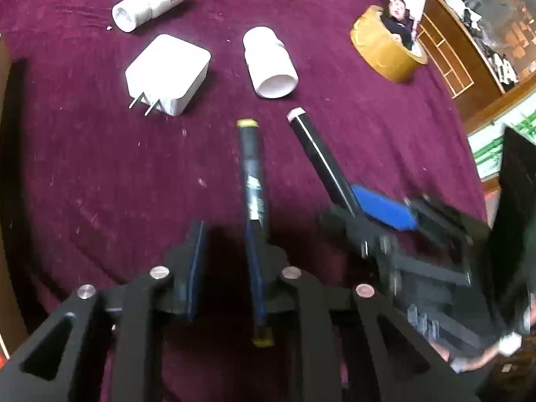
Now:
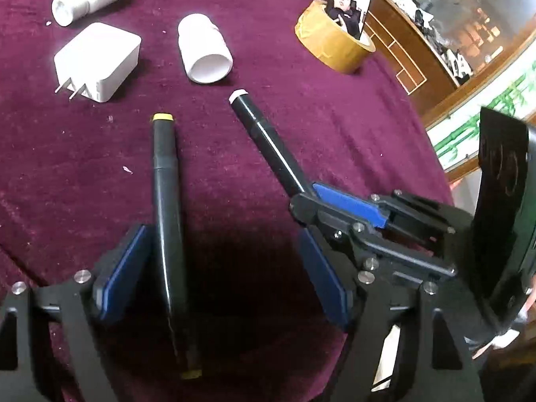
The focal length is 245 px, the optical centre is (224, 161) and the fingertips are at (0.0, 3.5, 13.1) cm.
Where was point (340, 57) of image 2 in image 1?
[394, 68]
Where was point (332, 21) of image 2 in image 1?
[387, 32]
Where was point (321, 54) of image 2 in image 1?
[376, 63]
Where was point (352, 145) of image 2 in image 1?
[399, 158]
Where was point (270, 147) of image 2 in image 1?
[323, 165]
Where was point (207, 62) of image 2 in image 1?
[274, 81]
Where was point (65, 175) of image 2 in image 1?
[143, 184]
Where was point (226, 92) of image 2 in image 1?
[289, 107]
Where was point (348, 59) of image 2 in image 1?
[401, 71]
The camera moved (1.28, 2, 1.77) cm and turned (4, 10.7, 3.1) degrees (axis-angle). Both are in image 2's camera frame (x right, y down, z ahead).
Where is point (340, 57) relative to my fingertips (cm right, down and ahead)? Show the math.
Match in image 1: (394, 68)
Lens distortion: too large to triangulate
Estimated depth: about 25.9 cm
Right of the camera: about 14.3 cm
Down from the camera: about -12.9 cm
From the fingertips = (right, down, depth) - fingertips = (14.3, -12.9, 25.9) - (0.0, 3.5, 13.1) = (14.3, -16.4, 12.8) cm
Would the fingertips close on that exact spot? no
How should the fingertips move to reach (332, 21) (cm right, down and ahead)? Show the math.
Match in image 1: (387, 32)
Lens distortion: too large to triangulate
Estimated depth: about 23.4 cm
Right of the camera: about 12.7 cm
Down from the camera: about -16.5 cm
From the fingertips = (right, down, depth) - fingertips = (12.7, -16.5, 23.4) - (0.0, 3.5, 13.1) = (12.7, -20.0, 10.3) cm
Would the fingertips close on that exact spot? no
